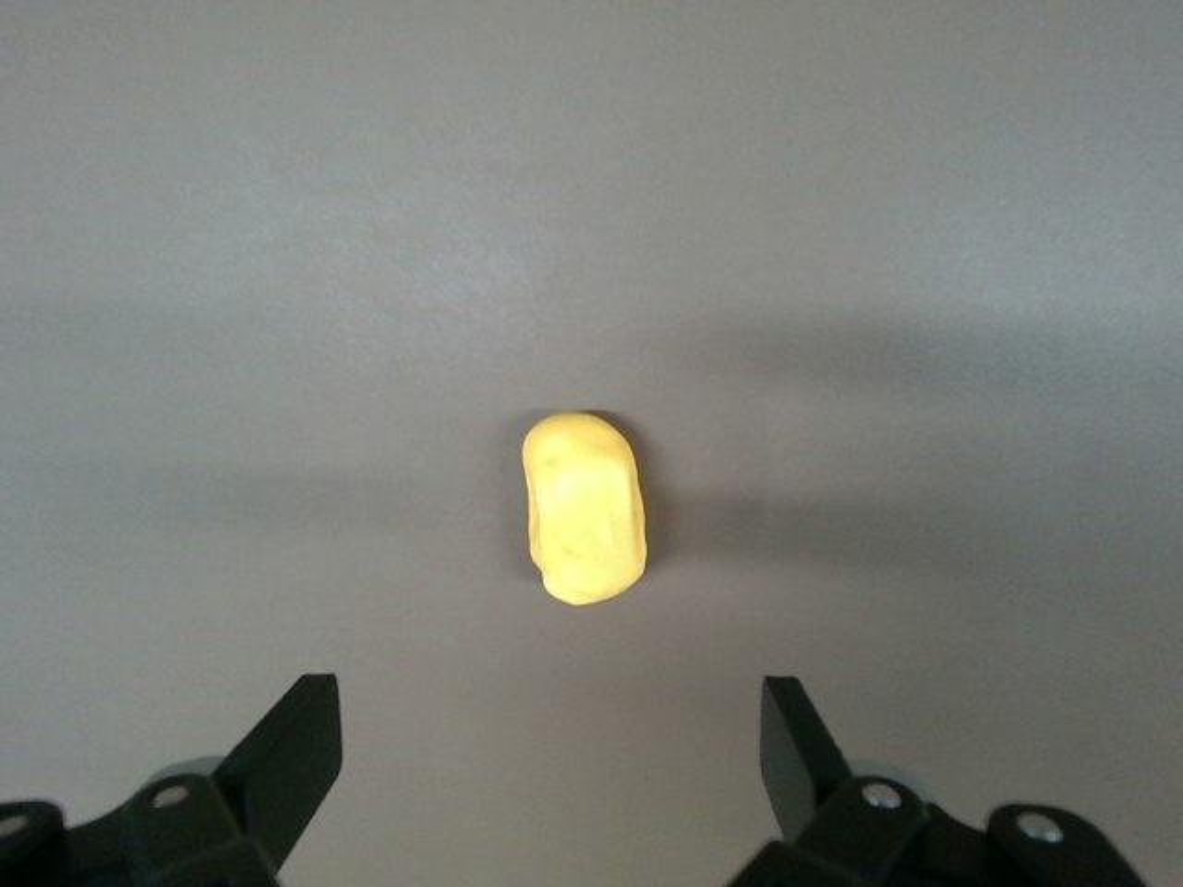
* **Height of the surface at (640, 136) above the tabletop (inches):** 0.0
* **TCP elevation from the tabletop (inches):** 7.9
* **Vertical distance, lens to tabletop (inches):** 13.8
